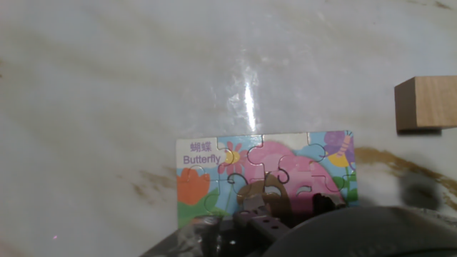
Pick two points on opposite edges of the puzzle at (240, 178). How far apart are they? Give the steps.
Physical span: about 12.0 cm
Edges: (177, 183), (355, 170)
Apparent span = sqrt((355 - 177)^2 + (183 - 170)^2) = 178 px
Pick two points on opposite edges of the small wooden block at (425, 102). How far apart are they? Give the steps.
Physical span: about 3.1 cm
Edges: (425, 76), (426, 129)
Apparent span = sqrt((426 - 425)^2 + (129 - 76)^2) = 53 px
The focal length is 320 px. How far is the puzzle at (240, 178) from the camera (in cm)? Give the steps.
Distance = focal length * physical span / apparent span = 320 * 12.0 / 178 = 21.6 cm
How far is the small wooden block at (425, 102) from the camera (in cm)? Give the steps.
Distance = focal length * physical span / apparent span = 320 * 3.1 / 53 = 18.7 cm
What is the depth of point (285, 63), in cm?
22.6
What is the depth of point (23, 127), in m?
0.232
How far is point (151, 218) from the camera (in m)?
0.222
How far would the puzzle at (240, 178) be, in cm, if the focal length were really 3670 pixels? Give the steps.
Distance = focal length * physical span / apparent span = 3670 * 12.0 / 178 = 247.4 cm
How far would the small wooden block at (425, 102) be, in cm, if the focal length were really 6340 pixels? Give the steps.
Distance = focal length * physical span / apparent span = 6340 * 3.1 / 53 = 370.8 cm
